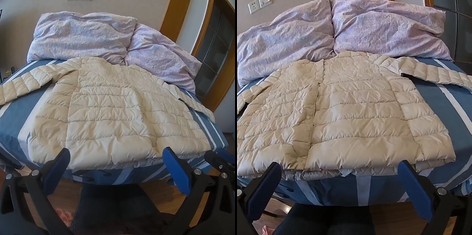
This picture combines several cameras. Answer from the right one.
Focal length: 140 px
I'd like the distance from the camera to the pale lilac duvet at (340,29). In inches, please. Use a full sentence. Measured from the camera, the pale lilac duvet at (340,29) is 22.3 in away.
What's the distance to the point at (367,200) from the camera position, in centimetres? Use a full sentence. The range from the camera to the point at (367,200) is 32.9 cm.
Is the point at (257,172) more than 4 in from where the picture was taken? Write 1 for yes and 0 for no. 1
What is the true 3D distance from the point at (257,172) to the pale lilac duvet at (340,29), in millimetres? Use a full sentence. The point at (257,172) and the pale lilac duvet at (340,29) are 648 mm apart.
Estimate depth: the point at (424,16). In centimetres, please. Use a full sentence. In this image, the depth of the point at (424,16) is roughly 48.9 cm.
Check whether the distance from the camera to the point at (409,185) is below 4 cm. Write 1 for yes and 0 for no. 0
